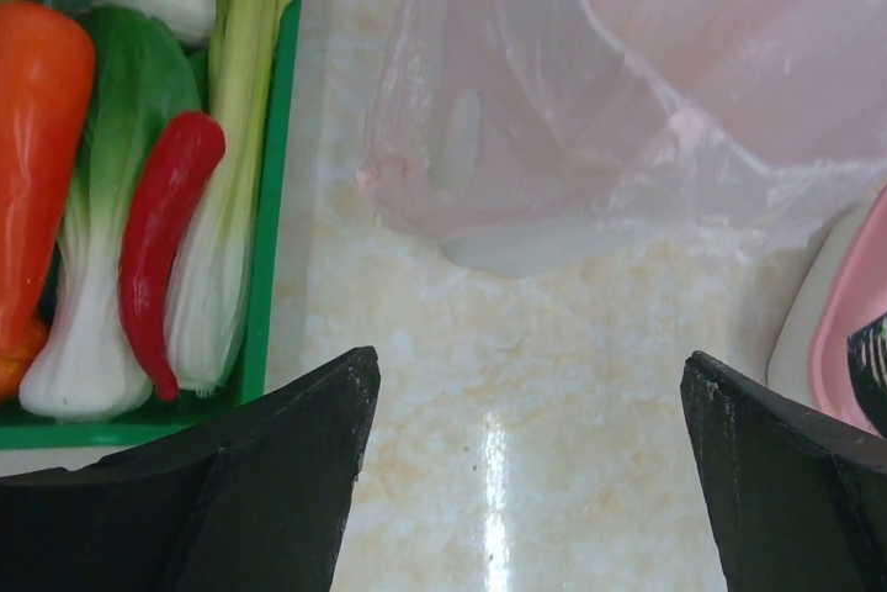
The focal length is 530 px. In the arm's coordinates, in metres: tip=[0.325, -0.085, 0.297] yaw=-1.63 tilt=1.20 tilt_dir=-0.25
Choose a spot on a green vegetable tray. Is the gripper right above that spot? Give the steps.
Green vegetable tray: at (25, 431)
Spot straight below the gripper: (361, 419)
Gap right in the image ≈ -0.171 m
Gap up in the image ≈ -0.014 m
Image right, in the arm's axes = (cos(yaw), sin(yaw)) = (cos(-1.63), sin(-1.63)) = (-0.059, -0.998)
Image up, in the arm's axes = (-sin(yaw), cos(yaw)) = (0.998, -0.059)
Move = gap right × image right + gap up × image up = -0.171 × (-0.059, -0.998) + (-0.014) × (0.998, -0.059) = (-0.004, 0.171) m
Target = tip + move = (0.325, -0.085) + (-0.004, 0.171) = (0.321, 0.086) m
Distance to move = √((-0.004)² + 0.171²) = 0.171 m
Lined up (within 0.02 m)? 0.171 ≥ 0.02, so no
